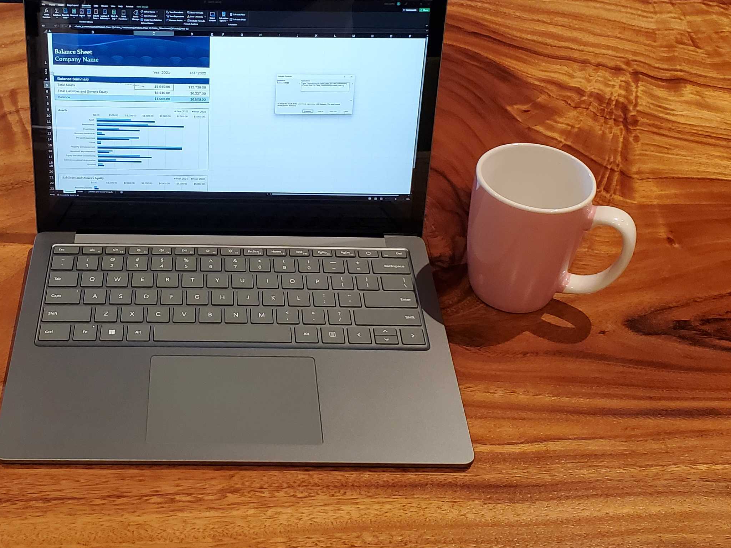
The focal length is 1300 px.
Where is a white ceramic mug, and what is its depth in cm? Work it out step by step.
Pixel: (536, 228)
Endpoints: (533, 310), (538, 146)
Size in pixels = √((538 - 533)² + (310 - 146)²) = 164 px
True size ≈ 11.7 cm
Distance = focal length × true size / size in pixels = 1300 × 11.7 / 164 = 92.7 cm
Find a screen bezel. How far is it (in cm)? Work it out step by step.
Pixel: (227, 205)
Endpoints: (29, 95), (437, 95)
Size in pixels = 437 - 29 = 408 px
True size ≈ 29.8 cm
Distance = focal length × true size / size in pixels = 1300 × 29.8 / 408 = 95.0 cm
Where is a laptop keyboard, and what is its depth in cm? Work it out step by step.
Pixel: (233, 296)
Endpoints: (46, 294), (417, 299)
Size in pixels = √((417 - 46)² + (299 - 294)²) = 371 px
True size ≈ 26.7 cm
Distance = focal length × true size / size in pixels = 1300 × 26.7 / 371 = 93.6 cm
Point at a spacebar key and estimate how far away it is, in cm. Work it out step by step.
Pixel: (226, 332)
Endpoints: (154, 332), (292, 334)
Size in pixels = √((292 - 154)² + (334 - 332)²) = 138 px
True size ≈ 9.7 cm
Distance = focal length × true size / size in pixels = 1300 × 9.7 / 138 = 91.4 cm
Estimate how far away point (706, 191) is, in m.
1.09
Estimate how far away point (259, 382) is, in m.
0.88
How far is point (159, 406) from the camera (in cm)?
86.3
